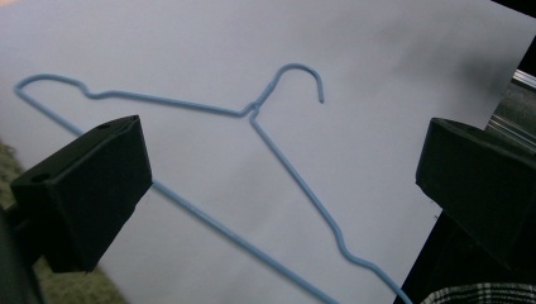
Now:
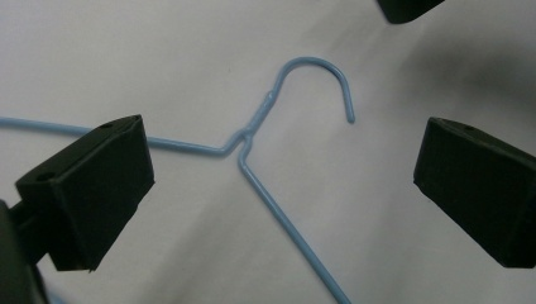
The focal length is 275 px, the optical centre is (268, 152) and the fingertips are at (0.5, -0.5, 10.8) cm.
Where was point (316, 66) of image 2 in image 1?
[302, 70]
